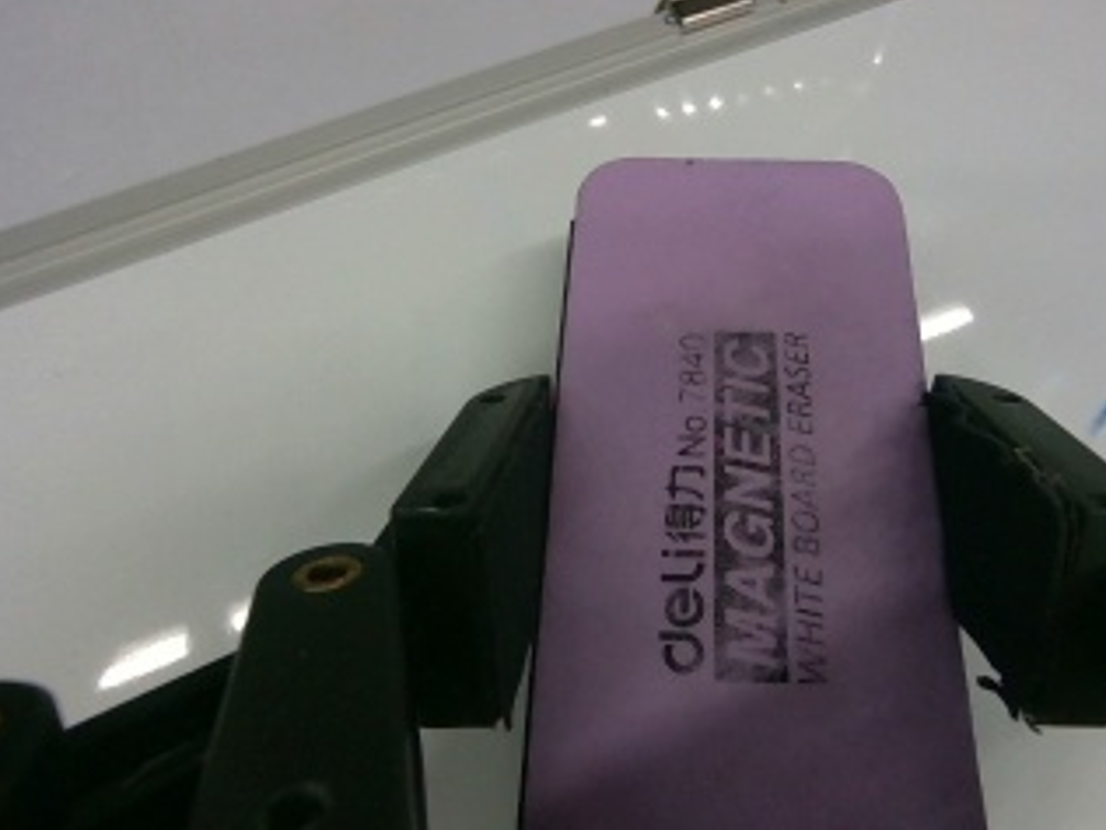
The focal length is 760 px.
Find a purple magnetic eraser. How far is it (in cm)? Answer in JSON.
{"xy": [747, 702], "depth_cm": 7.5}
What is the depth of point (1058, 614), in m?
0.067
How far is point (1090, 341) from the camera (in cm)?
13.5
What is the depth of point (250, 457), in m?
0.126
